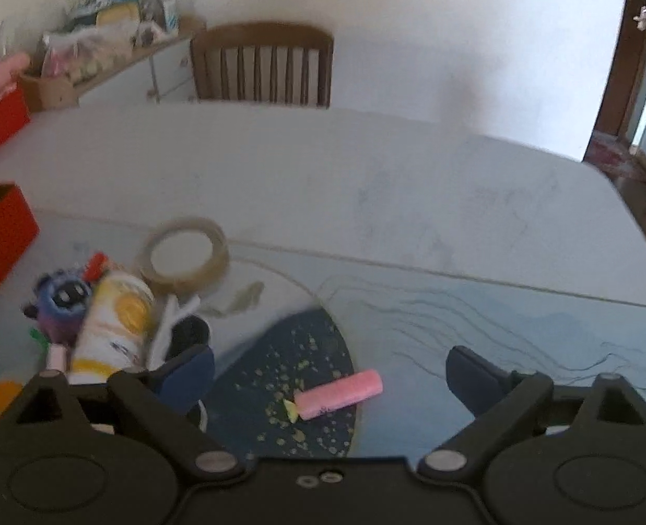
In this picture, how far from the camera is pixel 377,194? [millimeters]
Roughly 383 mm from the viewpoint.
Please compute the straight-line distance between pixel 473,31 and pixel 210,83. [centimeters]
The distance is about 81.8 cm.
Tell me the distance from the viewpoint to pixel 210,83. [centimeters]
Roughly 110.6 cm from the viewpoint.
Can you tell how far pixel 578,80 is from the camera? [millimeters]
Close to 898 mm.
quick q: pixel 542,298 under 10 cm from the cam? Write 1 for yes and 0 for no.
0
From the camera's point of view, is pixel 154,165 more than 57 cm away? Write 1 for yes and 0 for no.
0
